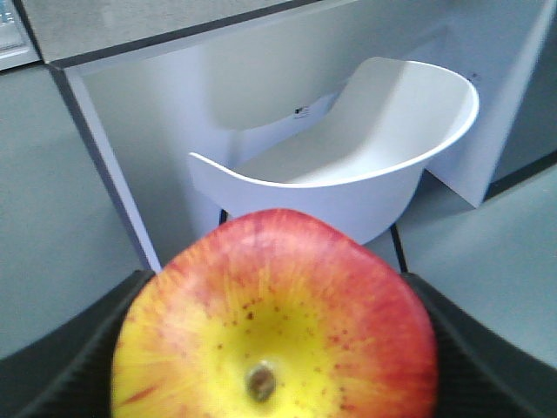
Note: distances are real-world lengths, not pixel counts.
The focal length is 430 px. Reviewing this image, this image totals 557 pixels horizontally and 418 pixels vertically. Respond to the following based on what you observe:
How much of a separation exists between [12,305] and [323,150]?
1094 mm

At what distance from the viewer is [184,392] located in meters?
0.08

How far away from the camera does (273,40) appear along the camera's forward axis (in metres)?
0.96

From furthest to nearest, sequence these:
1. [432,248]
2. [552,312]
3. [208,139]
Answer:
[432,248] → [552,312] → [208,139]

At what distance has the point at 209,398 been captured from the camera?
0.08 meters

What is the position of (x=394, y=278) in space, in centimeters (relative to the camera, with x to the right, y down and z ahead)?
(2.6, 1.8, 9.5)

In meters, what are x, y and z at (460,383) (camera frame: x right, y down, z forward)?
(0.034, 0.035, 0.080)

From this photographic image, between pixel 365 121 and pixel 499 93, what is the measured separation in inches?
20.85

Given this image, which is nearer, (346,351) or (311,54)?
(346,351)

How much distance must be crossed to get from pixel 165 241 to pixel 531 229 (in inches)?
50.13

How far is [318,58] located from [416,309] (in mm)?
1035

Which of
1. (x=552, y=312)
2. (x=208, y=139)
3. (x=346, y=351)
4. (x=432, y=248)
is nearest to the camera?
(x=346, y=351)

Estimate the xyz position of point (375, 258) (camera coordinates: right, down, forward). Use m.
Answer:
(0.023, 0.015, 0.100)

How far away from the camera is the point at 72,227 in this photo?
1.60 meters

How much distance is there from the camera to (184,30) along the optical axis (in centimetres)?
66.4

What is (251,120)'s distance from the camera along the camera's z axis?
1.03m

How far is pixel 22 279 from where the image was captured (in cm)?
144.7

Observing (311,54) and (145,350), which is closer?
(145,350)

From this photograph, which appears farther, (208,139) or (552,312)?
(552,312)

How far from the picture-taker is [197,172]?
0.88m

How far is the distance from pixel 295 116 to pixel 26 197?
1214 millimetres

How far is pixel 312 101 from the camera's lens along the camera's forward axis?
3.755ft
